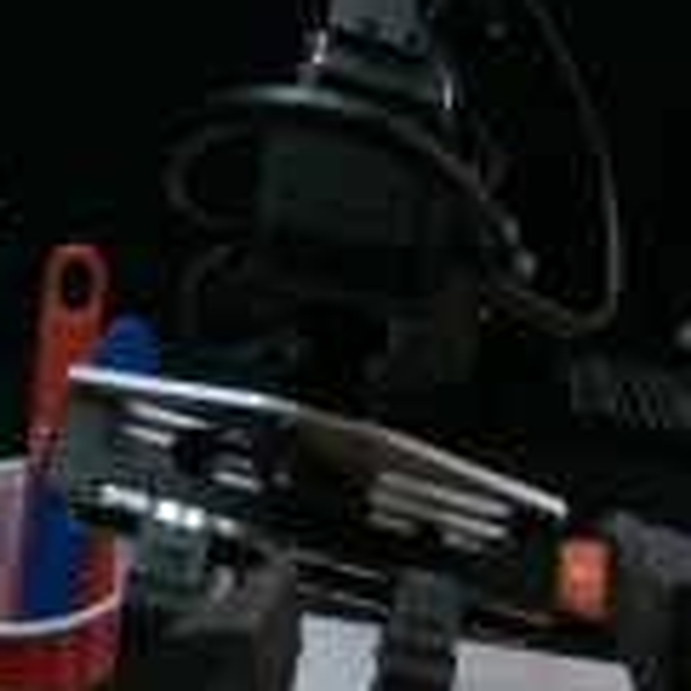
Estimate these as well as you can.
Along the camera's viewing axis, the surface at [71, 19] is 0.82 m out.
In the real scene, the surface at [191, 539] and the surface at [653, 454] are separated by 0.47 m, point to point.
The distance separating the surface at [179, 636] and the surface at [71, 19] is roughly 0.77 m.
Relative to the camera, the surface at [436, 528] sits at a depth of 0.23 m.
